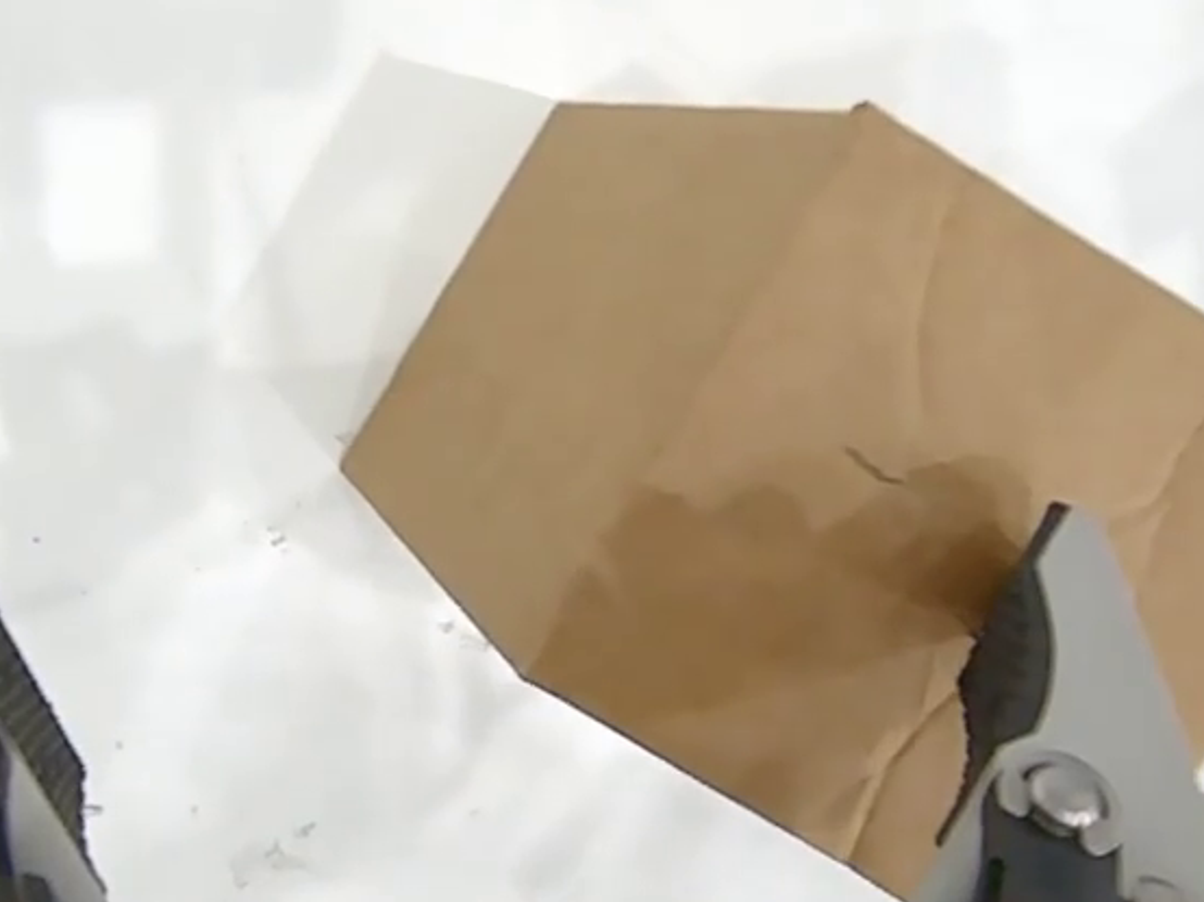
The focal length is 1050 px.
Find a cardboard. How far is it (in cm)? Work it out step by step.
Location: (731, 422)
Endpoints: (687, 770), (1038, 210)
Apparent size = √((1038 − 687)² + (770 − 210)²) = 661 px
Real size ≈ 7.5 cm
Depth = focal length × real size ÷ apparent size = 1050 × 7.5 ÷ 661 = 11.9 cm
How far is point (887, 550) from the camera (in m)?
0.12
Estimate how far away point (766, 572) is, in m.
0.12
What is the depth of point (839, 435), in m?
0.12
